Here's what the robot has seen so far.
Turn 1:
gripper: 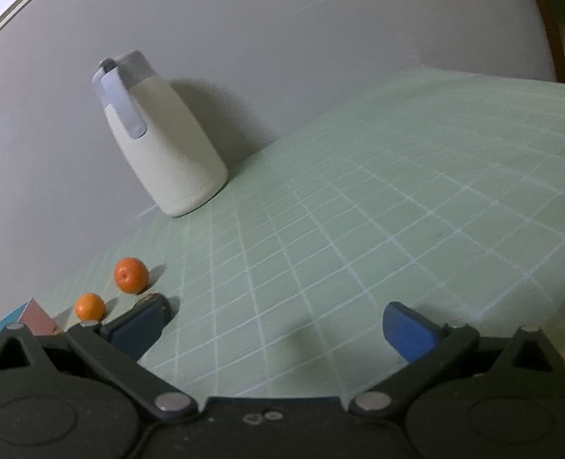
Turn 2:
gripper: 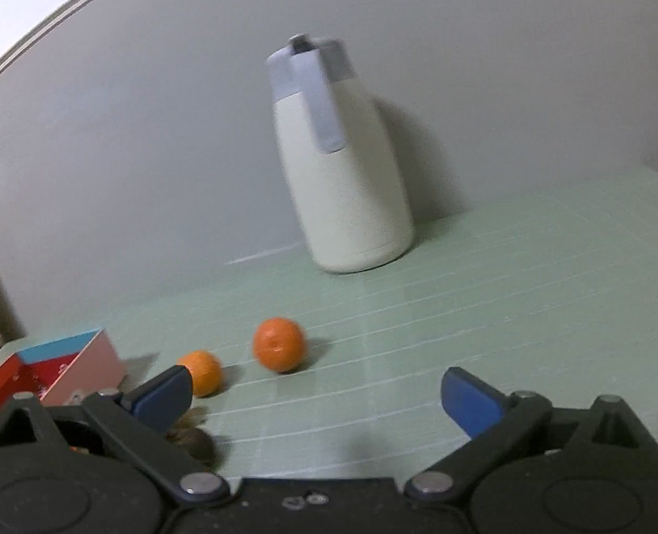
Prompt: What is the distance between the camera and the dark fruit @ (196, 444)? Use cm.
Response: Looking through the camera, the dark fruit @ (196, 444) is about 21.4 cm away.

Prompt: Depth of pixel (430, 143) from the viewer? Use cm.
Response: Pixel (430, 143) lies at roughly 50.9 cm from the camera.

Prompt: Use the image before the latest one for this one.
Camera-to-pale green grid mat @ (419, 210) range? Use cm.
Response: The estimated depth of the pale green grid mat @ (419, 210) from the camera is 24.1 cm.

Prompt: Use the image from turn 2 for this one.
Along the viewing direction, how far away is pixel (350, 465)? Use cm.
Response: The range from the camera to pixel (350, 465) is 19.7 cm.

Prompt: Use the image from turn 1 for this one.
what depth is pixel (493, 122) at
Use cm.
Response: In camera coordinates, pixel (493, 122) has a depth of 28.3 cm.

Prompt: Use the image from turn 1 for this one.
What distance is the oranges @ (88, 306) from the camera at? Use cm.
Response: The depth of the oranges @ (88, 306) is 34.5 cm.

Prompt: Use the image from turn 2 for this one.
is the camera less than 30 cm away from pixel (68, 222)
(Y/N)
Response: N.

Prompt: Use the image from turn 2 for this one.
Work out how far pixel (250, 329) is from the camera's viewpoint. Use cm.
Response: Pixel (250, 329) sits 39.2 cm from the camera.

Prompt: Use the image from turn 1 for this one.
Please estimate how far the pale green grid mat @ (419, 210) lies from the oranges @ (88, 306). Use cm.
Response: The real-world distance between the pale green grid mat @ (419, 210) and the oranges @ (88, 306) is approximately 36.2 cm.

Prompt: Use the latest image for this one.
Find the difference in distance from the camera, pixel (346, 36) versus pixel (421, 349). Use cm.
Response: The additional distance from the camera to pixel (346, 36), beyond pixel (421, 349), is 18.9 cm.

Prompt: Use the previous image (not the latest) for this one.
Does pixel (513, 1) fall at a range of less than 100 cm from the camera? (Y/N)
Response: Y.

